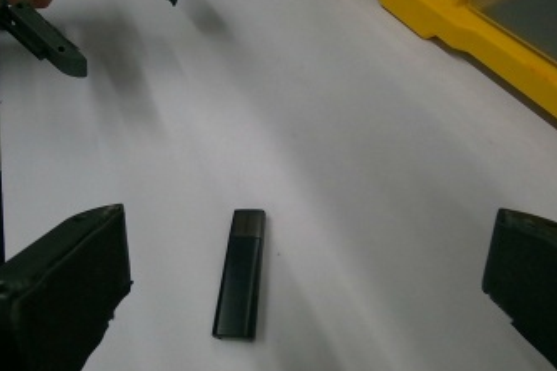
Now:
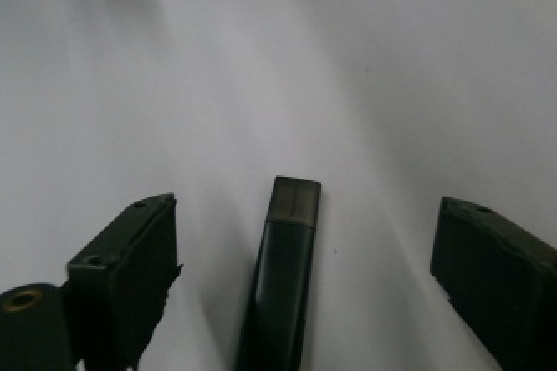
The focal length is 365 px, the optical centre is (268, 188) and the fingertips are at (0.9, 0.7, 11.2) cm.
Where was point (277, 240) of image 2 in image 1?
[236, 249]
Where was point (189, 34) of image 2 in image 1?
[174, 122]
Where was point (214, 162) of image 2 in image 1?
[194, 208]
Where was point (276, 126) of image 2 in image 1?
[234, 178]
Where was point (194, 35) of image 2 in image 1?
[178, 123]
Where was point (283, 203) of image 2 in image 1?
[239, 225]
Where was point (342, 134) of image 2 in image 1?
[278, 178]
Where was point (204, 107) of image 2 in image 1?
[186, 172]
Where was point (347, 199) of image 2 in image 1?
[284, 219]
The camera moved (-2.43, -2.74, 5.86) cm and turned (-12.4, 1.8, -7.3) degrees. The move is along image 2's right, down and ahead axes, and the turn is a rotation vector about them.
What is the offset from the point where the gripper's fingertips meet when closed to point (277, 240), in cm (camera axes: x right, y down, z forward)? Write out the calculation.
Same point in image 1: (236, 249)
Lens distortion: small
Corrected for the turn = (236, 249) rotated by (12.4, -1.8, 7.3) degrees = (222, 164)
Parallax in y = 164 - 240 = -76 px
Pixels from centre = 164 - 188 = -24 px
Depth = (focal length × move down - pixels from centre × move ahead) / parallax = (365 × (-2.74) - (-24) × 5.86) / (-76) = (-1000.1 - (-140.64)) / (-76) = -859.46 / (-76) = 11.3 cm
Right of the camera = (x - centre x) × depth / focal length = (277 - 268) × 11.3 / 365 = 0.3 cm
Down from the camera = (y - centre y) × depth / focal length = (240 - 188) × 11.3 / 365 = 1.6 cm
From the fingertips = (right, down, depth) - fingertips = (0.3, 1.6, 11.3) - (0.9, 0.7, 11.2) = (-0.6, 0.9, 0.1) cm
If I closed now, would that point be between the fingertips? yes
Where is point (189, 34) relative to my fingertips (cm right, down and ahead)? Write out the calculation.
Same point in image 1: (174, 122)
Lens distortion: small
Corrected for the turn = (174, 122) rotated by (12.4, -1.8, 7.3) degrees = (170, 21)
Parallax in x = 170 - 189 = -19 px
Pixels from centre = 170 - 268 = -98 px
Depth = (focal length × move right - pixels from centre × move ahead) / parallax = (365 × (-2.43) - (-98) × 5.86) / (-19) = (-886.95 - (-574.28)) / (-19) = -312.67 / (-19) = 16.5 cm
Right of the camera = (x - centre x) × depth / focal length = (189 - 268) × 16.5 / 365 = -3.6 cm
Down from the camera = (y - centre y) × depth / focal length = (34 - 188) × 16.5 / 365 = -7.0 cm
From the fingertips = (right, down, depth) - fingertips = (-3.6, -7.0, 16.5) - (0.9, 0.7, 11.2) = (-4.5, -7.7, 5.3) cm
If I closed now, would that point be between the fingertips? no
